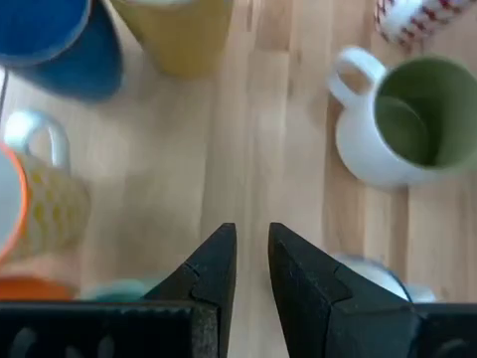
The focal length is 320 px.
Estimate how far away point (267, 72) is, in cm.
34.6
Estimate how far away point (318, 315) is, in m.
0.065
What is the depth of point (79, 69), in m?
0.216
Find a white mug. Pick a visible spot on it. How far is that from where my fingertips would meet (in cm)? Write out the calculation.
Where the fingertips would meet: at (255, 238), depth ≈ 11.0 cm
White mug: at (416, 124), depth ≈ 32.4 cm
Ahead = object depth - fingertip depth = 32.4 - 11.0 = 21.4 cm
Right of the fingertips ≈ 18.4 cm
Down from the fingertips ≈ -7.7 cm
Total distance = sqrt(ahead^2 + right^2 + down^2) = sqrt(21.4^2 + 18.4^2 + (-7.7)^2) = 29.3 cm
